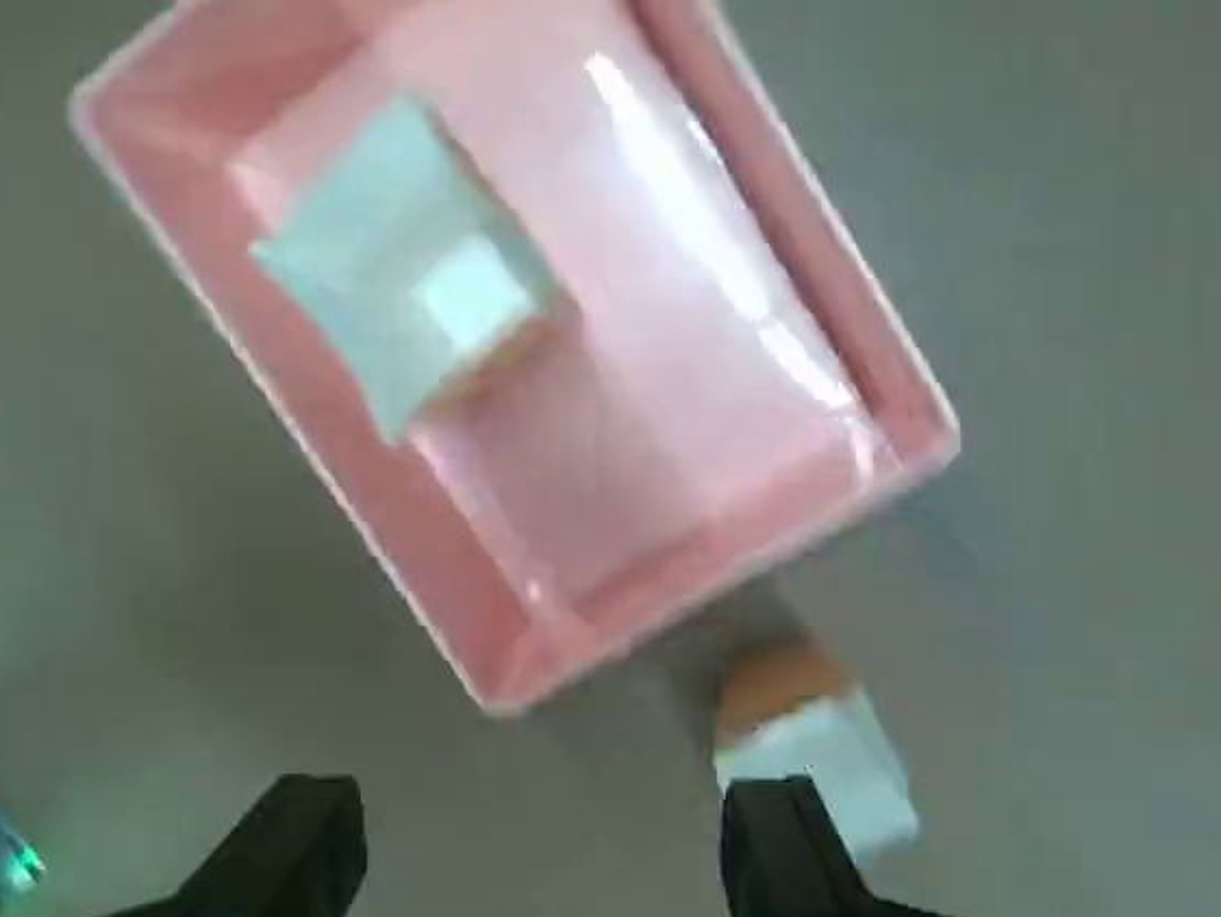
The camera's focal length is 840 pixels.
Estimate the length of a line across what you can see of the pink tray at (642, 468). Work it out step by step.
Real span ≈ 23.8 cm
Opposite edges: (274, 405), (772, 112)
Span in the image = √((772 - 274)² + (405 - 112)²) = 578 px
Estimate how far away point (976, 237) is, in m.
0.414
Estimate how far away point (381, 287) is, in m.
0.308
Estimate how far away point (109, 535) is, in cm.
49.8
